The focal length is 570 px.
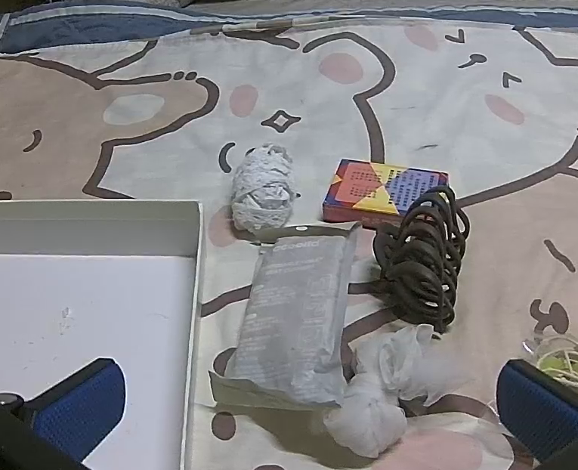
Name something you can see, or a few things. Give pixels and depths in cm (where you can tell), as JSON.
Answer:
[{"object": "white tray", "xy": [26, 286], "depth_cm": 38.6}, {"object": "brown coiled cord", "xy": [422, 267]}, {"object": "grey foil packet", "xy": [294, 316], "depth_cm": 33.3}, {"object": "crumpled white bag", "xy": [384, 392], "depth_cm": 28.9}, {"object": "cartoon blanket", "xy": [464, 105], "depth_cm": 52.0}, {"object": "colourful box", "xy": [381, 192], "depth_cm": 42.9}]

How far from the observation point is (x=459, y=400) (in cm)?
31.2

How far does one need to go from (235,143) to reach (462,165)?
0.204 metres

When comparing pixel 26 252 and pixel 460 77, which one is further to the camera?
pixel 460 77

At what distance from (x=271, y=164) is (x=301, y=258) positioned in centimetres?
9.7

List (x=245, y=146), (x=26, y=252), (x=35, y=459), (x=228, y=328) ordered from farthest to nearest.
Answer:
(x=245, y=146) → (x=26, y=252) → (x=228, y=328) → (x=35, y=459)

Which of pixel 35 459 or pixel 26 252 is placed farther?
pixel 26 252

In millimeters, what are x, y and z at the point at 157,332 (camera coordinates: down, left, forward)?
(64, 87, 362)

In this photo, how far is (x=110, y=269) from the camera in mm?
402

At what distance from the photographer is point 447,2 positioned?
738mm

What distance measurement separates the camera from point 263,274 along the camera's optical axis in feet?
1.216

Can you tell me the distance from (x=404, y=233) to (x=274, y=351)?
0.362 ft

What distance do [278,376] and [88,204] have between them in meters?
0.185

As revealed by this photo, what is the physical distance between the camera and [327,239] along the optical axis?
1.250ft

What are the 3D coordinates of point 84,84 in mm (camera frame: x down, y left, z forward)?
(-166, 227, 581)

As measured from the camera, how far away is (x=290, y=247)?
15.05 inches

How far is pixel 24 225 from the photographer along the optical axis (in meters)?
0.393

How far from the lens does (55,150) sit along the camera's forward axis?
512 millimetres
